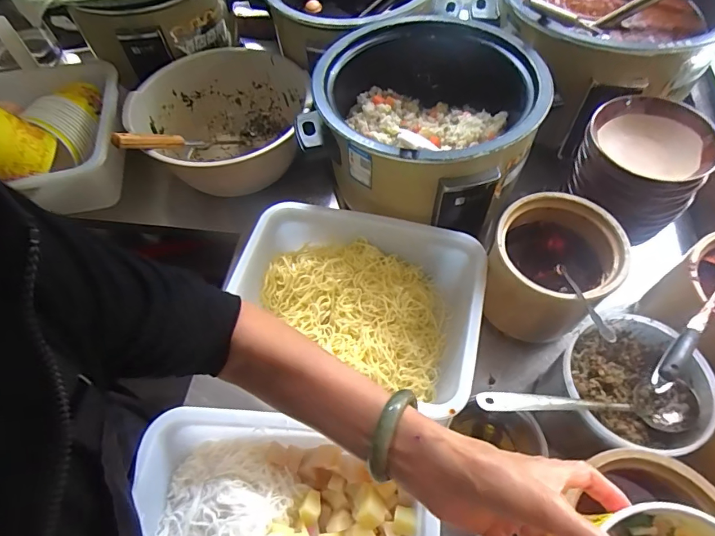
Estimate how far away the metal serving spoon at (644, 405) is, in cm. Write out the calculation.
Edge pixels: (481, 409), (695, 401)
Real size parallel to the image plane: about 22.0 cm
Size in pixels = sqrt((695 - 481)^2 + (409 - 401)^2) = 214 px
Focal length: about 440 px
Depth = focal length * real size / size in pixels = 440 * 22.0 / 214 = 45.2 cm
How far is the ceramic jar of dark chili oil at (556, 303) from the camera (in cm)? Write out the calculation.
Edge pixels: (550, 191), (550, 342)
Real size parallel to the image plane: about 21.3 cm
Size in pixels = 342 - 191 = 151 px
Depth = focal length * real size / size in pixels = 440 * 21.3 / 151 = 62.1 cm
